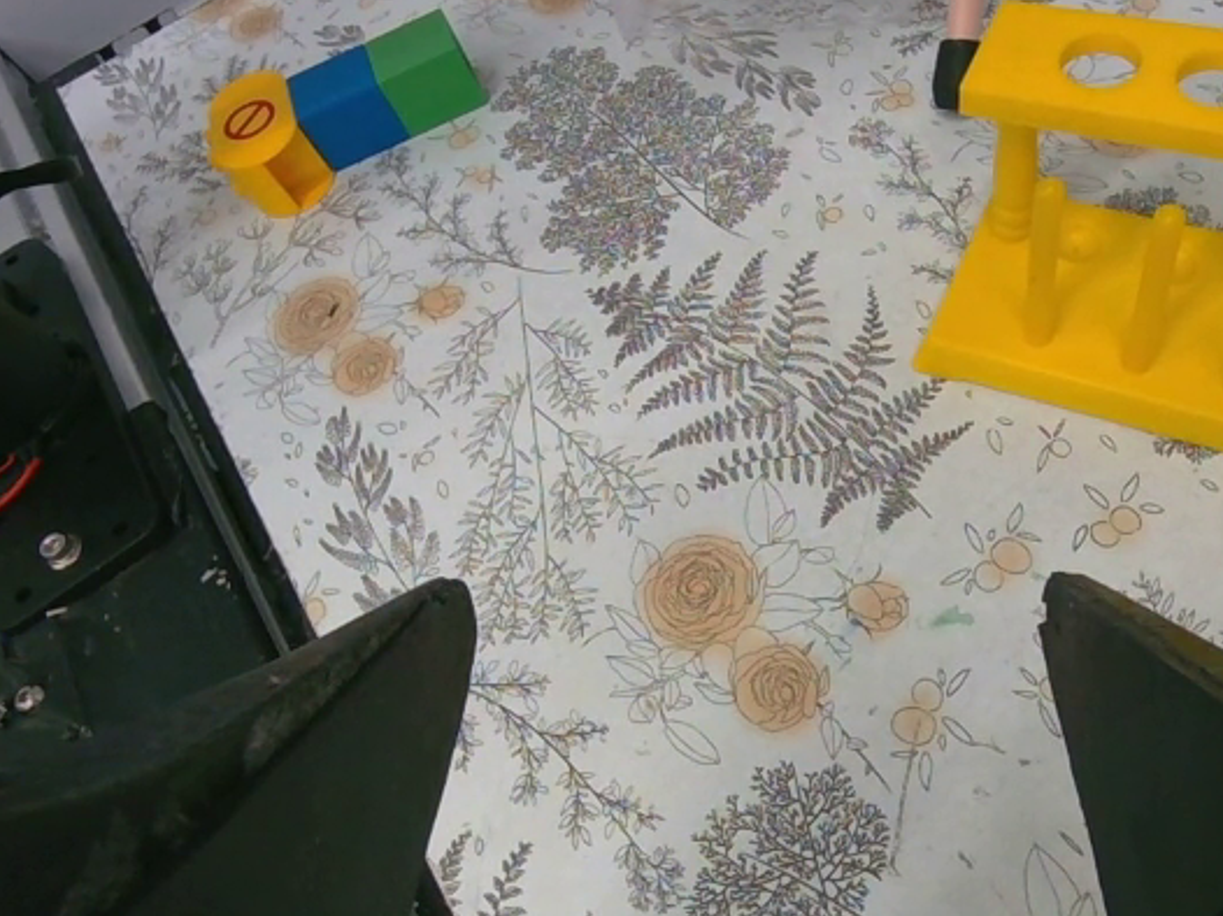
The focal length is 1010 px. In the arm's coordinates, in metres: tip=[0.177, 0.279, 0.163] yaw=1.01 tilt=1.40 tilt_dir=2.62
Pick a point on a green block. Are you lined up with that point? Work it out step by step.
Green block: pixel (426, 75)
Where the gripper would land if it went straight down: (869, 815)
Gap right in the picture ≈ -0.174 m
Gap up in the picture ≈ 0.310 m
Picture right, in the arm's axes = (cos(yaw), sin(yaw)) = (cos(1.01), sin(1.01)) = (0.532, 0.847)
Picture up, in the arm's axes = (-sin(yaw), cos(yaw)) = (-0.847, 0.532)
Move = gap right × picture right + gap up × picture up = -0.174 × (0.532, 0.847) + 0.310 × (-0.847, 0.532) = (-0.355, 0.018) m
Target = tip + move = (0.177, 0.279) + (-0.355, 0.018) = (-0.178, 0.297) m
Distance to move = √((-0.355)² + 0.018²) = 0.355 m
Lined up (within 0.02 m)? 0.355 ≥ 0.02, so no
